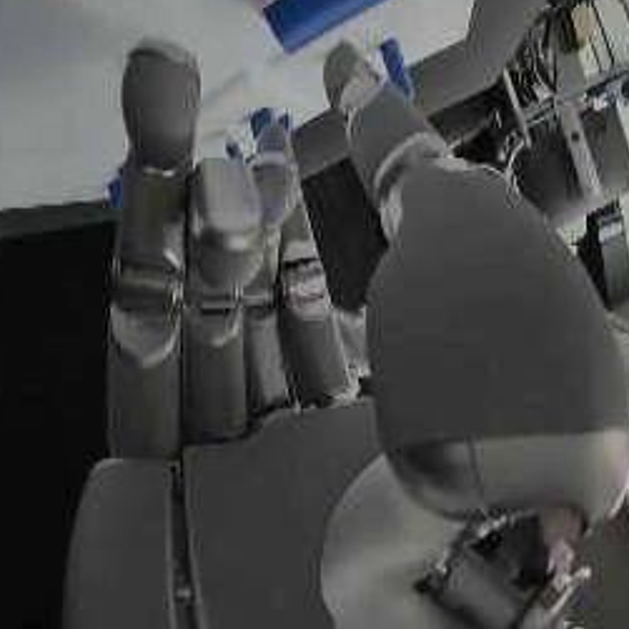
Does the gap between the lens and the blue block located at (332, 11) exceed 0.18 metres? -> No.
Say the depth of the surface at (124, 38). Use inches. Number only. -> 4.9
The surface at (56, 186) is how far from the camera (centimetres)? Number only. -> 23.5
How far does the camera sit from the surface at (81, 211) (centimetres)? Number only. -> 34.7
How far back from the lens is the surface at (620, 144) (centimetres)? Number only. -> 89.9
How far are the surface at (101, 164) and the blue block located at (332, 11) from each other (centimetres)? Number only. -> 22.1
